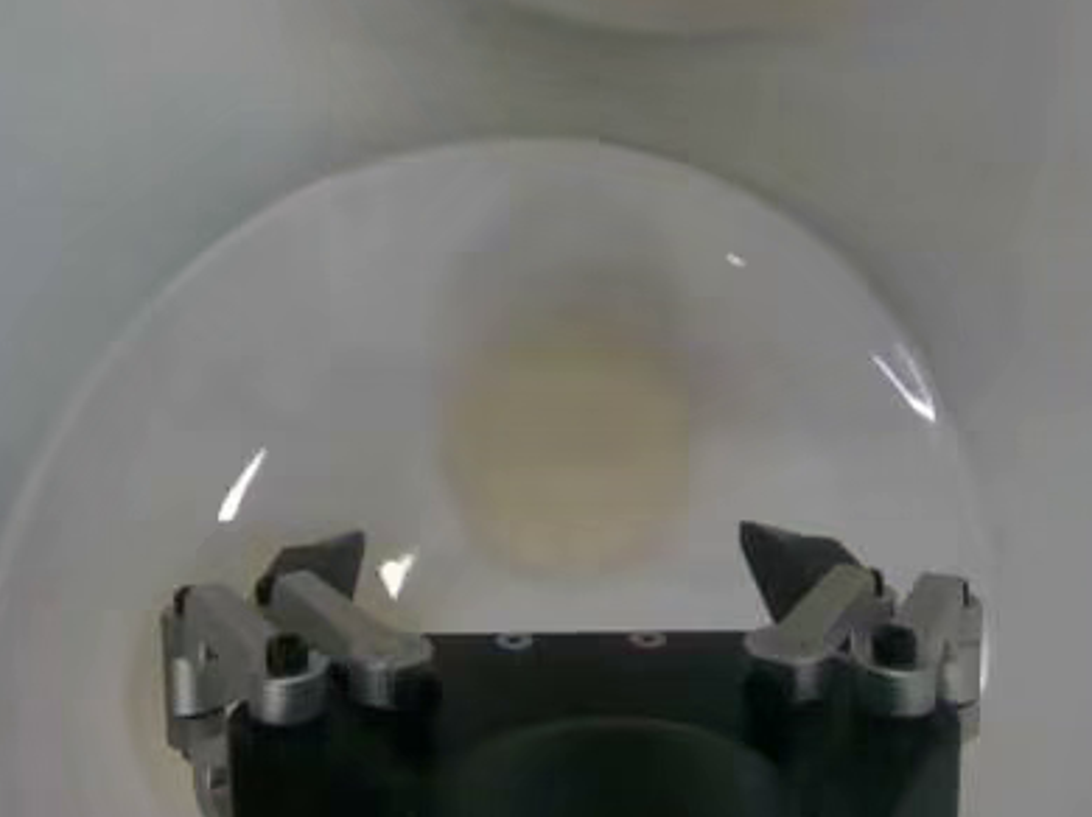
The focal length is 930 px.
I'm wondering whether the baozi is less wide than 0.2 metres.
yes
